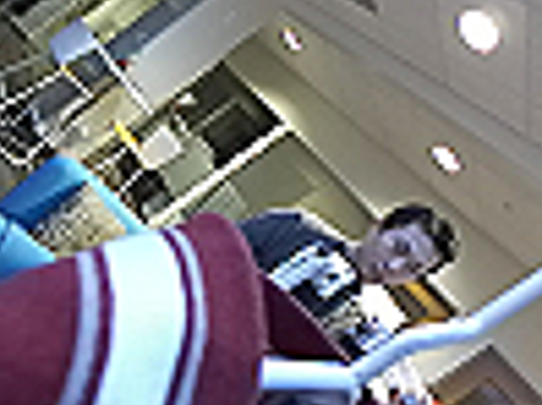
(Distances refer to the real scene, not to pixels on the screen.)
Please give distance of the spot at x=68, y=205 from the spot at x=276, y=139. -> 3.3 metres.
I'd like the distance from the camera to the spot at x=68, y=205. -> 1.7 metres.
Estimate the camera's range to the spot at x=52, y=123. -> 3.5 metres.
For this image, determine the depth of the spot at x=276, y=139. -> 4.9 metres.
